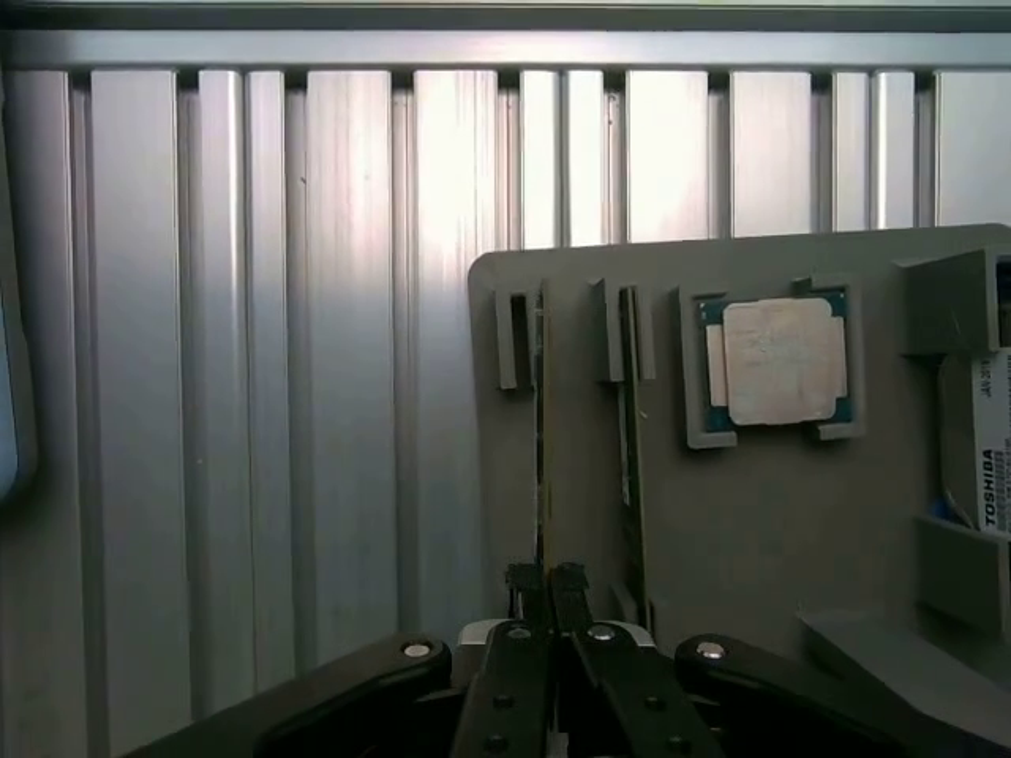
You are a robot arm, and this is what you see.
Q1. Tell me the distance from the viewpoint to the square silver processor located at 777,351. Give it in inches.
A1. 8.4 in

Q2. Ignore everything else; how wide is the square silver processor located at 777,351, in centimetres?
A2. 4.8 cm

